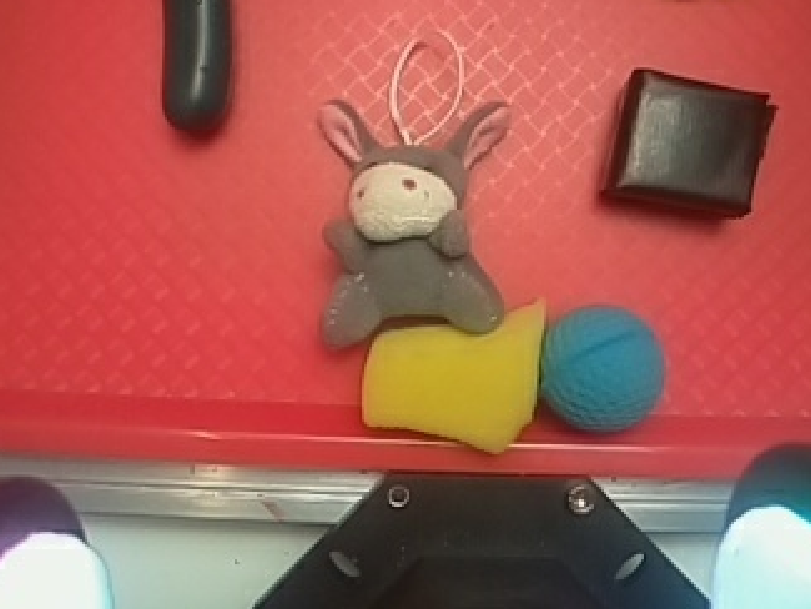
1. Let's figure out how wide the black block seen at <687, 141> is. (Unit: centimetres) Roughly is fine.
5
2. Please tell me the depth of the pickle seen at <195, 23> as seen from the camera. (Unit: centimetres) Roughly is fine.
28
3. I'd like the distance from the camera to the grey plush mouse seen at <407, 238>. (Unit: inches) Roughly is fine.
10
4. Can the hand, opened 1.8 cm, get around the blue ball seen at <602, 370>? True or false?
false
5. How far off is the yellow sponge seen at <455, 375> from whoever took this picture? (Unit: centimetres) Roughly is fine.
27
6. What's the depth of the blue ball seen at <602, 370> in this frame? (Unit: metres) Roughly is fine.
0.26
